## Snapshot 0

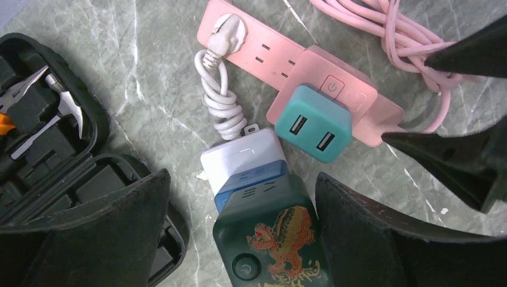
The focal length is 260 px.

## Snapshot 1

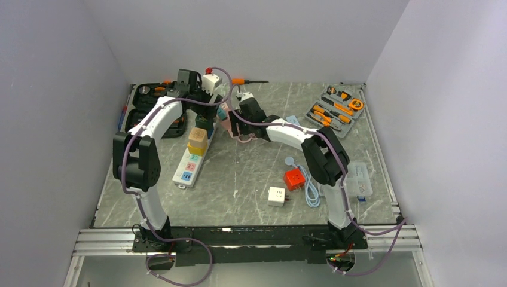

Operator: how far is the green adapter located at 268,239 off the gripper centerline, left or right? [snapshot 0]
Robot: 1.5 centimetres right
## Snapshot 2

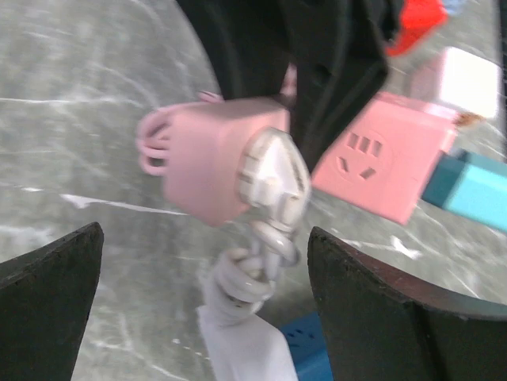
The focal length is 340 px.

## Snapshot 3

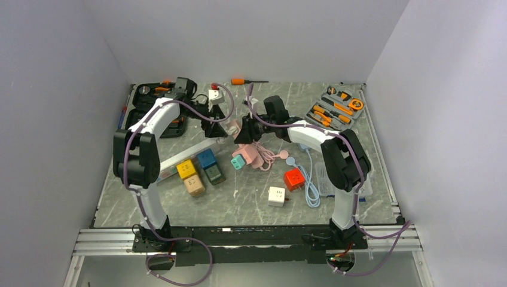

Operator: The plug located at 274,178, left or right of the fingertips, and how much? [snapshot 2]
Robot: 2.7 centimetres right
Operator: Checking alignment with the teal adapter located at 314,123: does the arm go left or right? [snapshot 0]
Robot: right
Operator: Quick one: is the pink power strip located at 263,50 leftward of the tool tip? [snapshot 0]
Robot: no
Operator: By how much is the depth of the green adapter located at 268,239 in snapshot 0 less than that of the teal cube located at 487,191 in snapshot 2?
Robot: 3.3 centimetres
